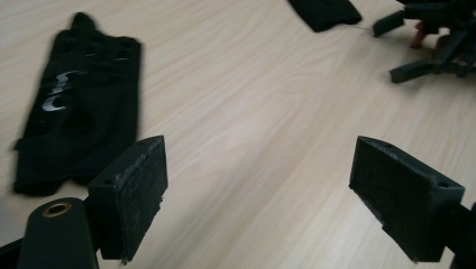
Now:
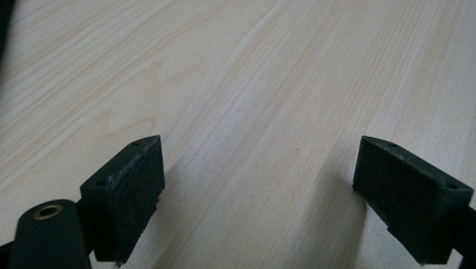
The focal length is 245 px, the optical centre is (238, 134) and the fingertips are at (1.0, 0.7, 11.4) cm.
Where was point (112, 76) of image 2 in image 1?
[200, 141]
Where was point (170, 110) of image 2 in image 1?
[231, 168]
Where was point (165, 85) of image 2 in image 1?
[229, 152]
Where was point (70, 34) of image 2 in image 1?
[174, 107]
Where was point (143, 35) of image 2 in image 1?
[216, 116]
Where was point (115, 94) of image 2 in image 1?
[201, 153]
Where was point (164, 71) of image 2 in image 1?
[228, 143]
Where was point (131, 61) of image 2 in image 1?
[210, 133]
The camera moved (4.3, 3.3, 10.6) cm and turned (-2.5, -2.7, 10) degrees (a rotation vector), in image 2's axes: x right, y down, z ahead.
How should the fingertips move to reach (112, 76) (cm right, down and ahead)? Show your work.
Same point in image 1: (200, 141)
Lens distortion: small
Without the rotation = (200, 141) rotated by (2.5, 2.7, -10) degrees = (213, 136)
Disparity in x = 213 − 112 = 101 px
Pixels from centre = 213 − 238 = -25 px
Depth = (focal length × move right − pixels from centre × move ahead) / disparity = (245 × 4.3 − (-25) × 10.6) / 101 = (1053.5 − (-265)) / 101 = 1318.5 / 101 = 13.1 cm
Right of the camera = (x − centre x) × depth / focal length = (112 − 238) × 13.1 / 245 = -6.7 cm
Down from the camera = (y − centre y) × depth / focal length = (76 − 134) × 13.1 / 245 = -3.1 cm
From the fingertips = (right, down, depth) − fingertips = (-6.7, -3.1, 13.1) − (1.0, 0.7, 11.4) = (-7.7, -3.8, 1.7) cm
Between the fingers? no
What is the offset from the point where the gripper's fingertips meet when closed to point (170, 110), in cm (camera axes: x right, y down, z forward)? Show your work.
Same point in image 1: (231, 168)
Lens distortion: small
Without the rotation = (231, 168) rotated by (2.5, 2.7, -10) degrees = (248, 157)
Disparity in x = 248 − 170 = 78 px
Pixels from centre = 248 − 238 = 10 px
Depth = (focal length × move right − pixels from centre × move ahead) / disparity = (245 × 4.3 − 10 × 10.6) / 78 = (1053.5 − 106) / 78 = 947.5 / 78 = 12.1 cm
Right of the camera = (x − centre x) × depth / focal length = (170 − 238) × 12.1 / 245 = -3.4 cm
Down from the camera = (y − centre y) × depth / focal length = (110 − 134) × 12.1 / 245 = -1.2 cm
From the fingertips = (right, down, depth) − fingertips = (-3.4, -1.2, 12.1) − (1.0, 0.7, 11.4) = (-4.4, -1.9, 0.7) cm
Between the fingers? maybe
